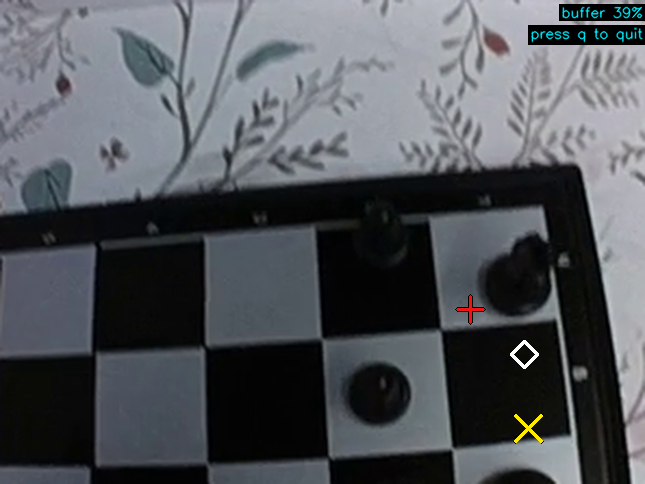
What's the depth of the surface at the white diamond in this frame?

19 cm

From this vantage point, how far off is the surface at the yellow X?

18 cm

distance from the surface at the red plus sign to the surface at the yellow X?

4 cm

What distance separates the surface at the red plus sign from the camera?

19 cm

